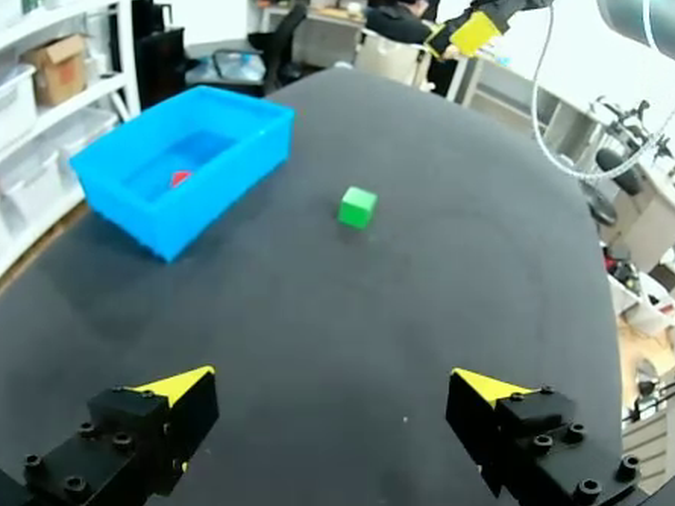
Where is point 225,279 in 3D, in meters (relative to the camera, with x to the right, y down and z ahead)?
(-0.099, 0.023, 0.271)

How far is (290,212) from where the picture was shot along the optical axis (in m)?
0.343

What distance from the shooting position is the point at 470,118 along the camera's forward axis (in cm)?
67.4

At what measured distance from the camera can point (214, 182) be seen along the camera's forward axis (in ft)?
0.940

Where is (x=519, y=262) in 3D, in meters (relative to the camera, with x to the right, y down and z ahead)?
(0.230, 0.012, 0.359)

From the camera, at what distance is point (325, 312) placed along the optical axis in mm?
268

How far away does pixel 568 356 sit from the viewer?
0.899ft

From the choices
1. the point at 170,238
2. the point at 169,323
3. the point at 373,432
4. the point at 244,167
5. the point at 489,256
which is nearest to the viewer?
the point at 373,432

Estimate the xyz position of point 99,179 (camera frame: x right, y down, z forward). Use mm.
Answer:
(-223, -70, 234)

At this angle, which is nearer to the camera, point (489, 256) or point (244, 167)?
point (244, 167)

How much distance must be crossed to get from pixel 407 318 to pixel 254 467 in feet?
0.586

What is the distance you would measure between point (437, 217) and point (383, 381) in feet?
0.747

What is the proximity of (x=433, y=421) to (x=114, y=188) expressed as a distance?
0.331m

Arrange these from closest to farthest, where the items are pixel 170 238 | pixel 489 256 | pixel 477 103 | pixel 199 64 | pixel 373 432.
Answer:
pixel 373 432
pixel 170 238
pixel 489 256
pixel 199 64
pixel 477 103

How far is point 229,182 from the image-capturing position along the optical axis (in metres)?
0.312

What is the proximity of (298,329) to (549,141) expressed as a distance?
2.812 metres

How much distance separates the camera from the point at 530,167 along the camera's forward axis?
1.867 feet

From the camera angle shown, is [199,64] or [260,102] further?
[199,64]

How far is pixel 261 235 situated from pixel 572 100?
2.793 m

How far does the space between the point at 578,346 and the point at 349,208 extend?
315 millimetres

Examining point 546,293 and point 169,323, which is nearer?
point 169,323

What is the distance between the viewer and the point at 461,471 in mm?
189

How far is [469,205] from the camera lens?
0.419 metres
